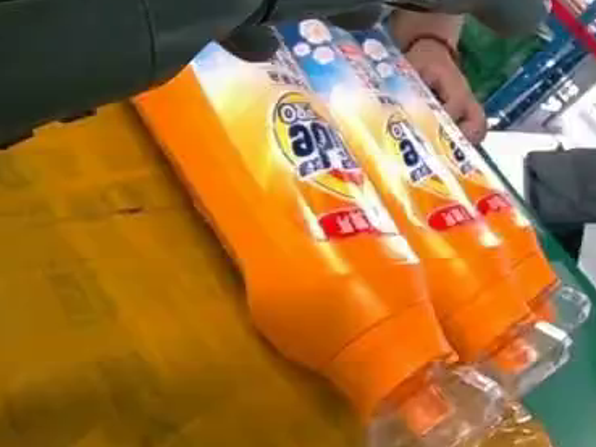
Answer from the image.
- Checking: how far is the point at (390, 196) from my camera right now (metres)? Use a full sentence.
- The point at (390, 196) is at a depth of 0.368 metres.
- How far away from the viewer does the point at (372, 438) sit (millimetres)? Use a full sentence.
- The distance from the camera to the point at (372, 438) is 287 millimetres.
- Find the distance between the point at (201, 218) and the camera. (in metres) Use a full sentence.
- The point at (201, 218) sits 0.351 metres from the camera.
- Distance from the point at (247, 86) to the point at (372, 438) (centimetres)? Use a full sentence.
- The segment joining the point at (372, 438) and the point at (247, 86) has a length of 16.6 centimetres.
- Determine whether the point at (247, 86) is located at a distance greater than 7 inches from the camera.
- Yes
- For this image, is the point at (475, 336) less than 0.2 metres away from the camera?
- No
